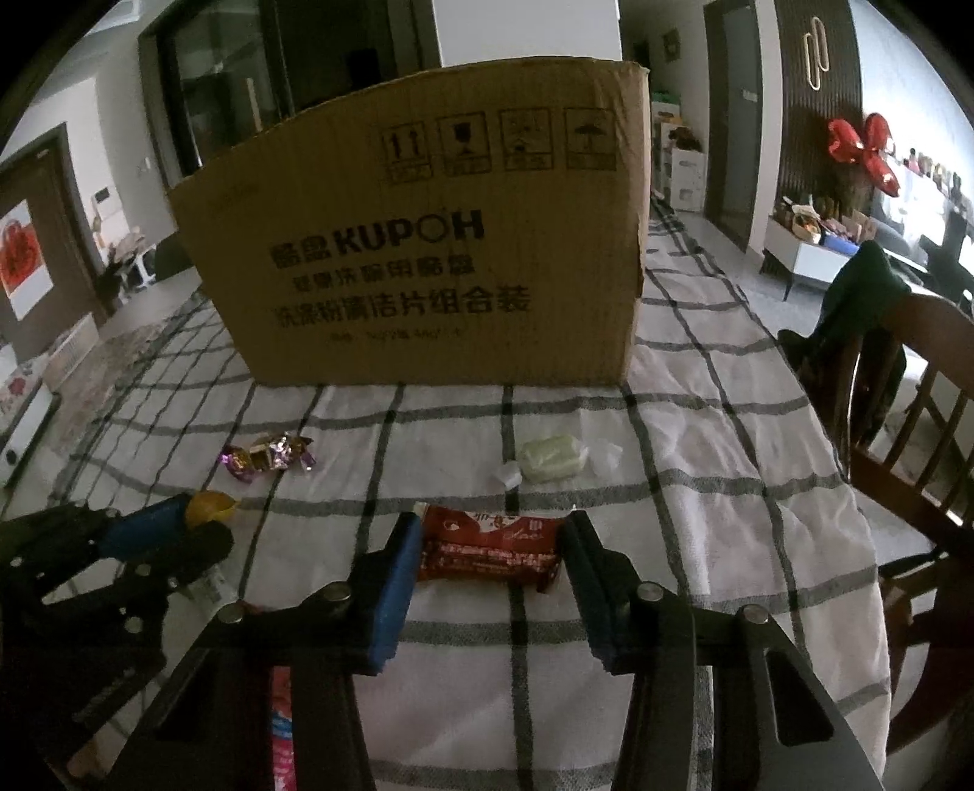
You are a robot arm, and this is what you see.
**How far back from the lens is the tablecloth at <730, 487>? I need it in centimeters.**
13.4

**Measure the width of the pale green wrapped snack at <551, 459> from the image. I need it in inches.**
0.7

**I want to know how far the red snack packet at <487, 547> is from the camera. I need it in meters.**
0.117

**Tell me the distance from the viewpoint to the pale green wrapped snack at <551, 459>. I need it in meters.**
0.152

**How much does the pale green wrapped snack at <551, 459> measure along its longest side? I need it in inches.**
1.2

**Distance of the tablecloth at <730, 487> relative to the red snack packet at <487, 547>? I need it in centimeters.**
10.4

